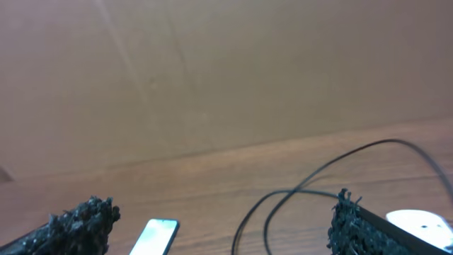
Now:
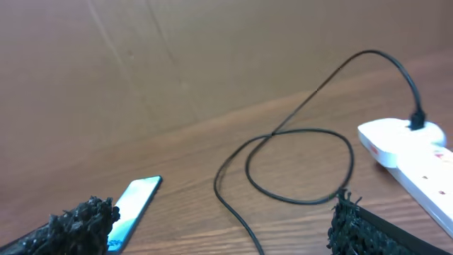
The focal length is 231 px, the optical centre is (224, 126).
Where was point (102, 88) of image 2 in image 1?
[123, 110]
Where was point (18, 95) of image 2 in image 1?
[42, 108]
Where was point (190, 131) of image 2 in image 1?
[208, 162]
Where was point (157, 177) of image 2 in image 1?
[174, 222]
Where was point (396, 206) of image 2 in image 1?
out of view
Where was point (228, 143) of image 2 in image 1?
[247, 191]
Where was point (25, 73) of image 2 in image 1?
[49, 89]
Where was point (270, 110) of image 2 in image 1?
[292, 154]
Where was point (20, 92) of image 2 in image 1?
[45, 106]
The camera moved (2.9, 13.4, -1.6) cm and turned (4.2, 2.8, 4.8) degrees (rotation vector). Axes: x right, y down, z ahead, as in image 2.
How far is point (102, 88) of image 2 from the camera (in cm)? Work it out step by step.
Same point in image 1: (123, 110)
Lens distortion: small
Corrected for the turn = (123, 110) rotated by (-4.2, -2.8, -4.8) degrees = (109, 136)
Disparity in y = 136 - 88 = 48 px
Pixels from centre = 136 - 126 = 10 px
Depth = (focal length * move down - pixels from centre * move ahead) / disparity = (231 * 13.4 - 10 * (-1.6)) / 48 = (3095.4 - (-16)) / 48 = 3111.4 / 48 = 64.8 cm
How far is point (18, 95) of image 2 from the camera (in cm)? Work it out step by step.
Same point in image 1: (42, 108)
Lens distortion: small
Corrected for the turn = (42, 108) rotated by (-4.2, -2.8, -4.8) degrees = (23, 141)
Disparity in y = 141 - 95 = 46 px
Pixels from centre = 141 - 126 = 15 px
Depth = (focal length * move down - pixels from centre * move ahead) / disparity = (231 * 13.4 - 15 * (-1.6)) / 46 = (3095.4 - (-24)) / 46 = 3119.4 / 46 = 67.8 cm
